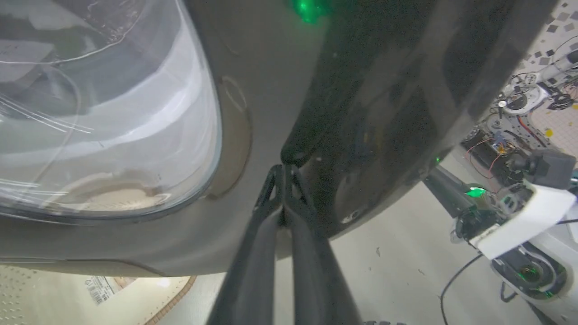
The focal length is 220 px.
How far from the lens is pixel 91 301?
1.262 feet

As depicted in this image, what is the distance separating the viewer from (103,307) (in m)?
0.387
